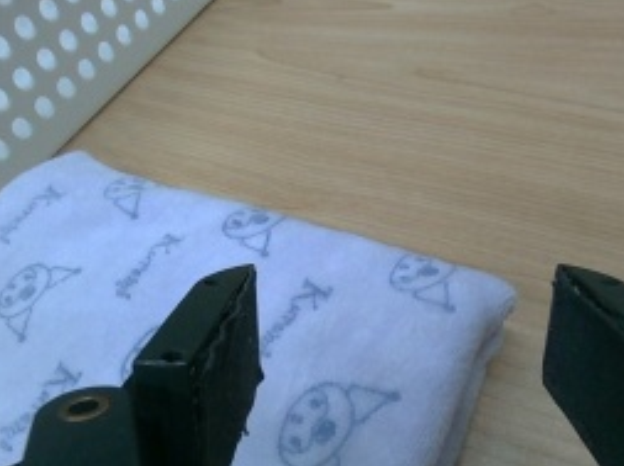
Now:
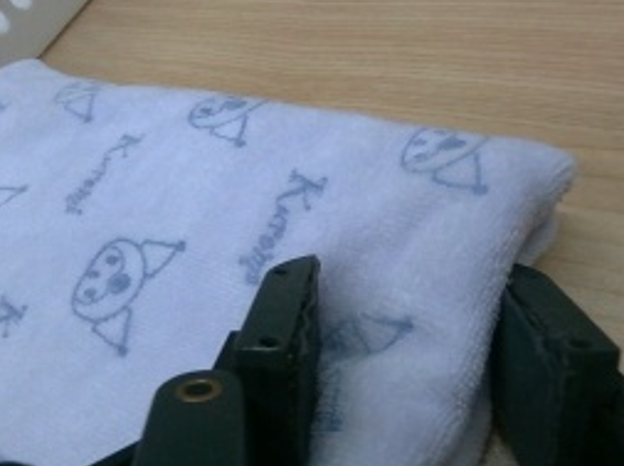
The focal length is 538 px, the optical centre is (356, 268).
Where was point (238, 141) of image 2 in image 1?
[262, 252]
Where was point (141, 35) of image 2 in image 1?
[169, 130]
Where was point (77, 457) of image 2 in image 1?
out of view
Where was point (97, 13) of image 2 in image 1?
[127, 102]
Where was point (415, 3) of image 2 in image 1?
[404, 137]
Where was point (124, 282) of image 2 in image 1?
hidden
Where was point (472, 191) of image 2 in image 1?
[443, 308]
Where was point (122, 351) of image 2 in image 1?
hidden
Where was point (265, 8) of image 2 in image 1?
[279, 122]
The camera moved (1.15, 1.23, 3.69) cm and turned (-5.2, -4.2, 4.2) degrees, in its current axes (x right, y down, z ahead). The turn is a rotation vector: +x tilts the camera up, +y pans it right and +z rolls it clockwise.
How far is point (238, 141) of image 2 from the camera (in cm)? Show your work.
In image 1: (262, 252)
Lens distortion: small
Without the rotation = (262, 252) rotated by (5.2, 4.2, -4.2) degrees = (299, 209)
Disparity in y = 209 - 141 = 68 px
Pixels from centre = 209 - 268 = -59 px
Depth = (focal length · move down - pixels from centre · move ahead) / disparity = (538 · 1.23 - (-59) · 3.69) / 68 = (661.74 - (-217.71)) / 68 = 879.45 / 68 = 12.9 cm
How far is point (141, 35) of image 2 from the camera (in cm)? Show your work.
In image 1: (169, 130)
Lens distortion: small
Without the rotation = (169, 130) rotated by (5.2, 4.2, -4.2) degrees = (197, 93)
Disparity in y = 93 - 35 = 58 px
Pixels from centre = 93 - 268 = -175 px
Depth = (focal length · move down - pixels from centre · move ahead) / disparity = (538 · 1.23 - (-175) · 3.69) / 58 = (661.74 - (-645.75)) / 58 = 1307.49 / 58 = 22.5 cm
